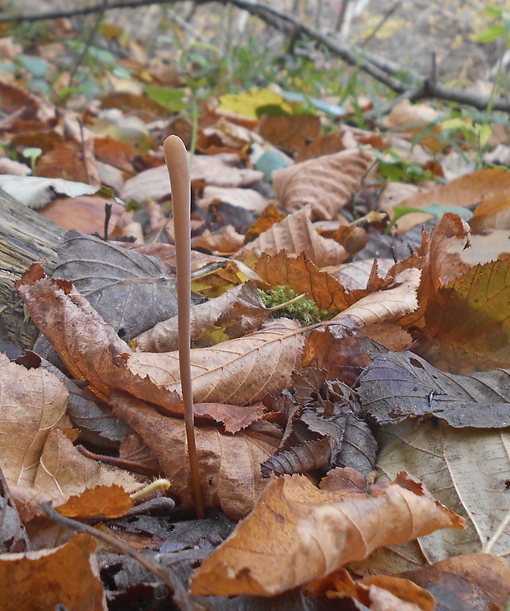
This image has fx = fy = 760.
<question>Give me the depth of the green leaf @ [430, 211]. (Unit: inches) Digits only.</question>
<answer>15.6</answer>
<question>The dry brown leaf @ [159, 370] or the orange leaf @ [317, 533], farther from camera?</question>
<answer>dry brown leaf</answer>
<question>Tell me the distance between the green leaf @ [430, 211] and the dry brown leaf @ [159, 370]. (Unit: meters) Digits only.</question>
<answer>0.194</answer>
